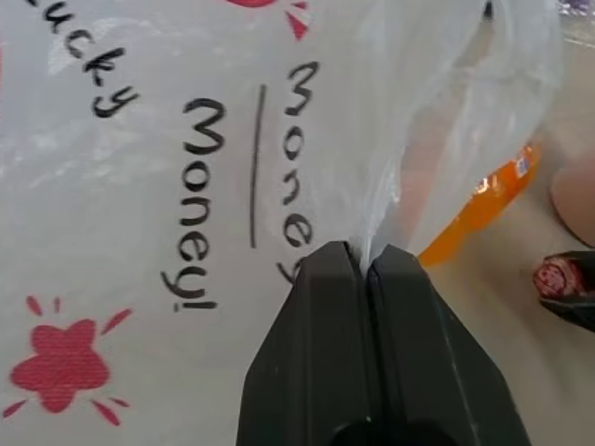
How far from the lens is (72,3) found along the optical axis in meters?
0.135

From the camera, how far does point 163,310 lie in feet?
0.409

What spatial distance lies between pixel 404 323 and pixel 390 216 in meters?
0.020

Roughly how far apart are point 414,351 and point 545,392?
0.274 meters

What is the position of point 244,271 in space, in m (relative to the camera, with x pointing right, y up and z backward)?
(-0.012, -0.011, -0.124)

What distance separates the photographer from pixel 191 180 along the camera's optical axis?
12.7cm

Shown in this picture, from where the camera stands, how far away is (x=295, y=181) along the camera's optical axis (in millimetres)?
118

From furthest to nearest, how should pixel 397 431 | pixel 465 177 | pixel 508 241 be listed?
1. pixel 508 241
2. pixel 465 177
3. pixel 397 431

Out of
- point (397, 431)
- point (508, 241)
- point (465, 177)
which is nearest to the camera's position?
point (397, 431)

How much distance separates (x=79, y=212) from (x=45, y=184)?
1.1 cm

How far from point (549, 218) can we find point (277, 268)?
0.317m

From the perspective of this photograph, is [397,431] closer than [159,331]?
Yes

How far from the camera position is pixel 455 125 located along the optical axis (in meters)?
0.096

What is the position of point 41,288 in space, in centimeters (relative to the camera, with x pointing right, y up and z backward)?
(-5.9, -1.5, -12.7)

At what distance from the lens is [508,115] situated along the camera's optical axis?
0.337ft

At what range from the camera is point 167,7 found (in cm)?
13.4

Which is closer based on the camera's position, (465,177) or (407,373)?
(407,373)

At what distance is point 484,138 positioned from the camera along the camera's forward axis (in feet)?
0.329

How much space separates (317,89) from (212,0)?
0.037 meters

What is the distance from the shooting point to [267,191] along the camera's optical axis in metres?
0.122

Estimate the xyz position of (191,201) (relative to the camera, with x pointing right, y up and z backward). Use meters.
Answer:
(-0.024, 0.005, -0.126)

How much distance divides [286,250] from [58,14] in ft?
0.271

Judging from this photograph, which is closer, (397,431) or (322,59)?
(397,431)
